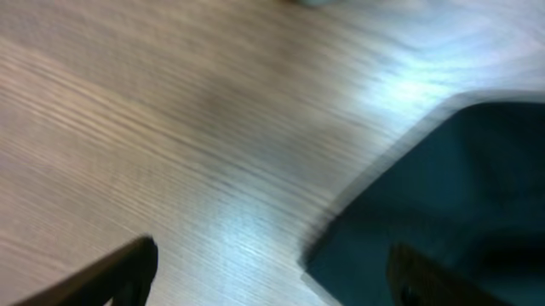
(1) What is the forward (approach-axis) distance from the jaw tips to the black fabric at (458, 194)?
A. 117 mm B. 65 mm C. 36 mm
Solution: B
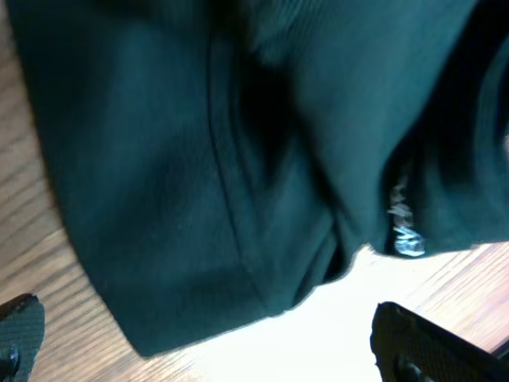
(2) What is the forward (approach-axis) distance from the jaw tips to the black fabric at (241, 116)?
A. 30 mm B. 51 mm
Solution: B
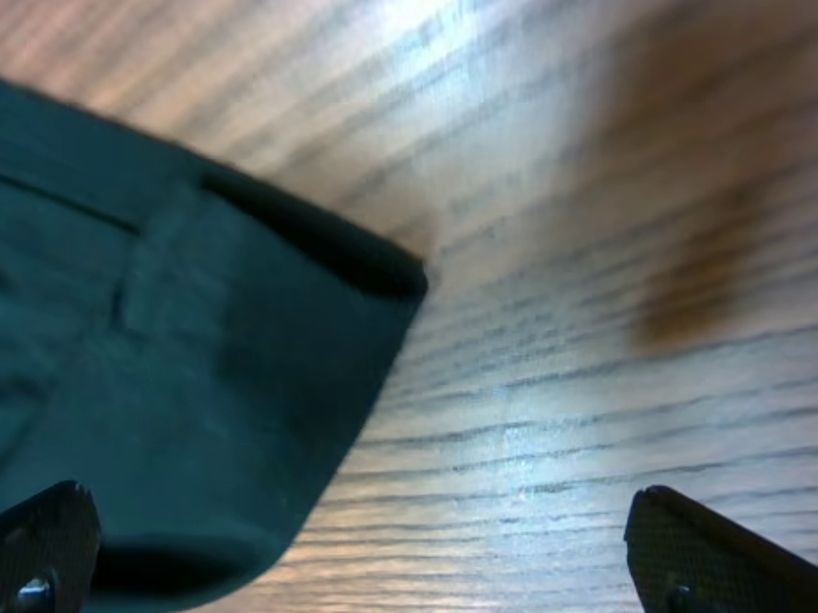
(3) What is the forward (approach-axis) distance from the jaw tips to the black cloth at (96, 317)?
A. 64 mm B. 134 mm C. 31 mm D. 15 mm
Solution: A
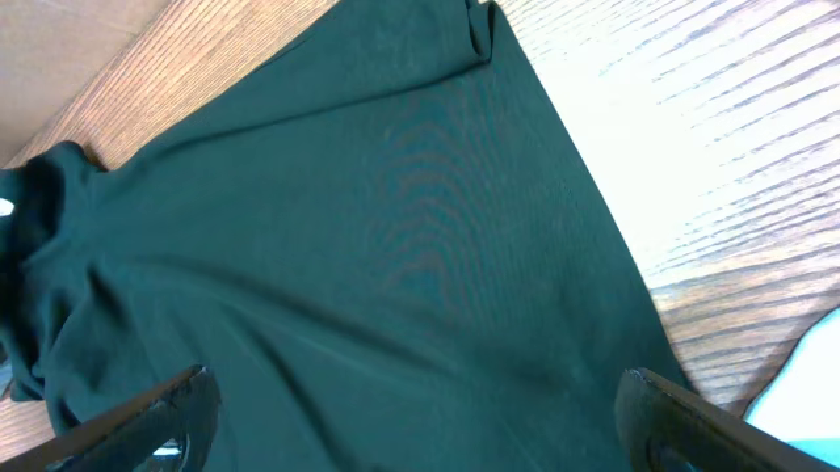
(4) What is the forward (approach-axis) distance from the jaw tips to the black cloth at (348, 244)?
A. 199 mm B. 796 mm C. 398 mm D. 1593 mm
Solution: A
